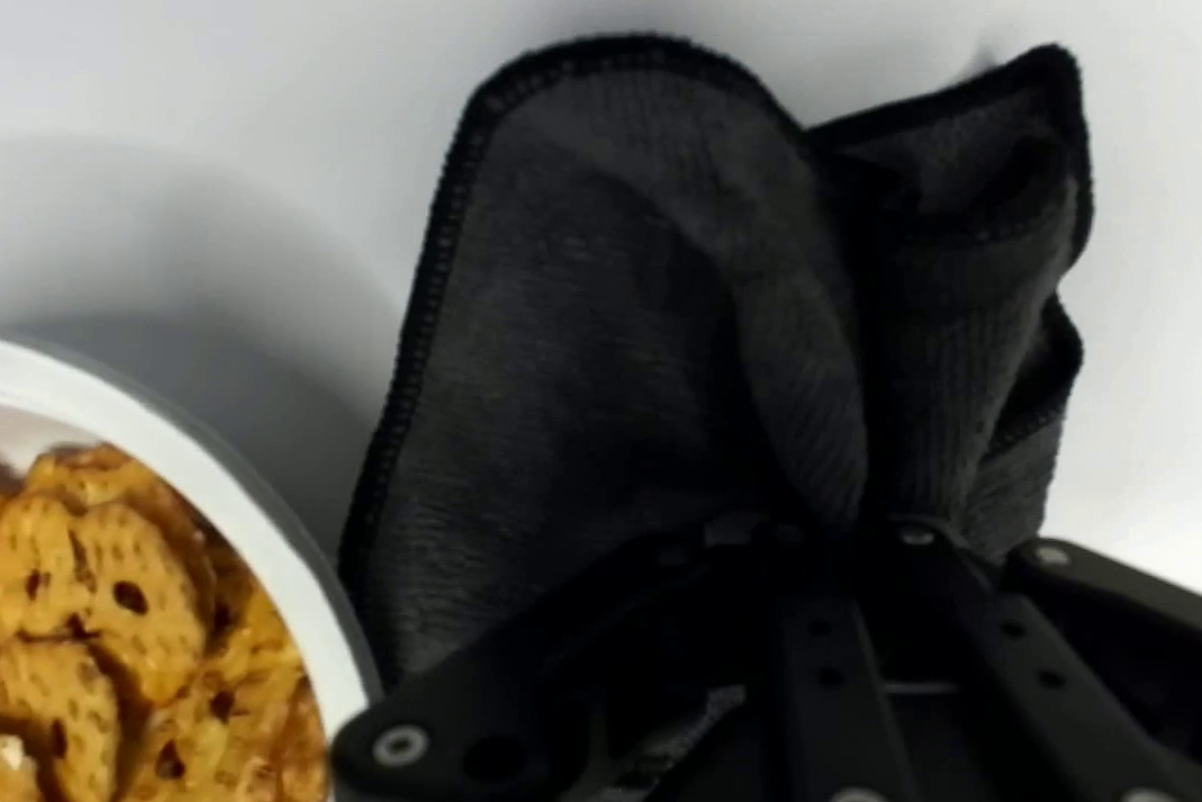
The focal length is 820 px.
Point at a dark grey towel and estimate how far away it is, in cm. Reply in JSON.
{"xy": [735, 324], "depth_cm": 13.3}
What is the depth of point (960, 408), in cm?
13.1
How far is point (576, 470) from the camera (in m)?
0.142
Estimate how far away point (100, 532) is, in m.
0.161
